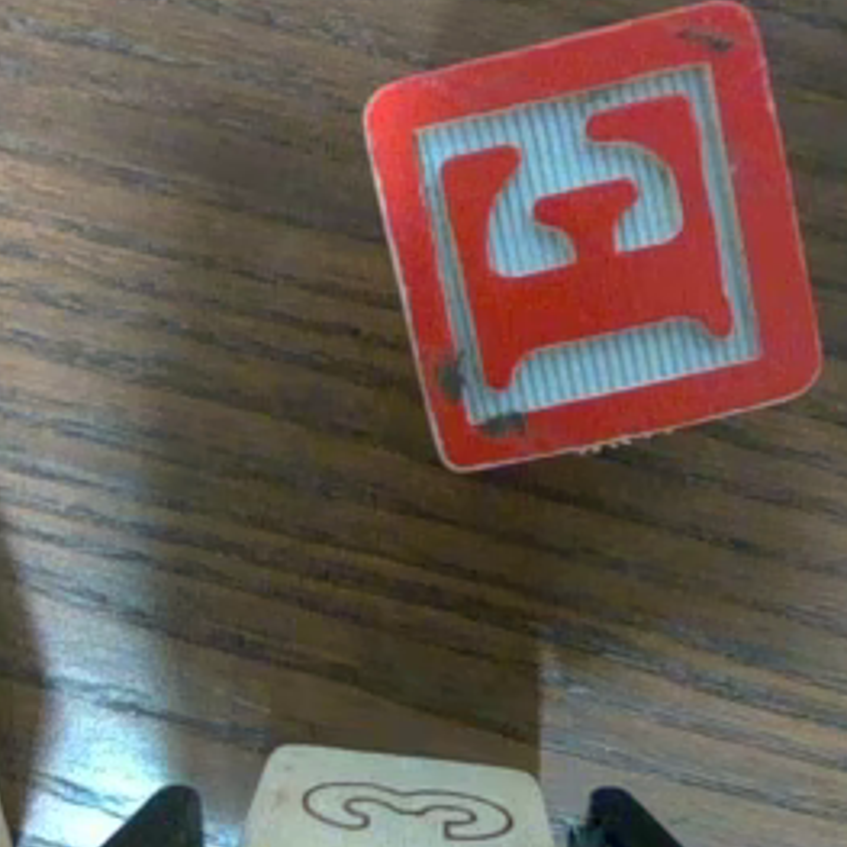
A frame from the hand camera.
Q: Set the gripper width for the red-framed cube: how wide is it? No need to be exact.
A: 1 in.
